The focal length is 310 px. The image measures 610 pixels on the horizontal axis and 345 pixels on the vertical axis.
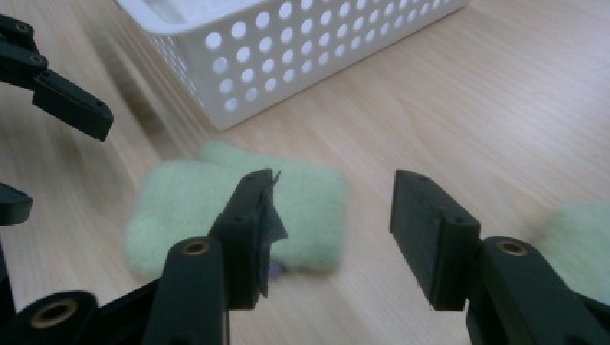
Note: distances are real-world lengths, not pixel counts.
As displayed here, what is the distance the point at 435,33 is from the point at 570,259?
0.674 ft

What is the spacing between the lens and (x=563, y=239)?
0.473ft

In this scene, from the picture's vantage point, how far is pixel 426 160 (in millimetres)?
199

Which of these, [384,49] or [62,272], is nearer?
[62,272]

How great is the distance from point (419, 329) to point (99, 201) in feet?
0.628

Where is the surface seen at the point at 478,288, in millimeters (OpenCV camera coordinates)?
(39, 26, 69)

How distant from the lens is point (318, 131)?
214 mm

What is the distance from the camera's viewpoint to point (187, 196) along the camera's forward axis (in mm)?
161

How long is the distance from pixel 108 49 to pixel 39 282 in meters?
0.198

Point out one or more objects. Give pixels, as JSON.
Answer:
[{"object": "cloth", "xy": [216, 213]}]

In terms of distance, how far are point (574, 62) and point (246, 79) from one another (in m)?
0.256

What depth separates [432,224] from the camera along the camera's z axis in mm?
76

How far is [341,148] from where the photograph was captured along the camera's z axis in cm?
20.5

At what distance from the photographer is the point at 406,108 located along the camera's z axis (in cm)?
22.3

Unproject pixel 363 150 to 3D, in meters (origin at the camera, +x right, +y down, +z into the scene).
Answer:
(0.038, -0.014, 0.204)

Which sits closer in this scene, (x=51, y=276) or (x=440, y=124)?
(x=51, y=276)

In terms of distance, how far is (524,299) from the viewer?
0.053 meters

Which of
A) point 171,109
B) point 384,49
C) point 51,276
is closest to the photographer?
point 51,276
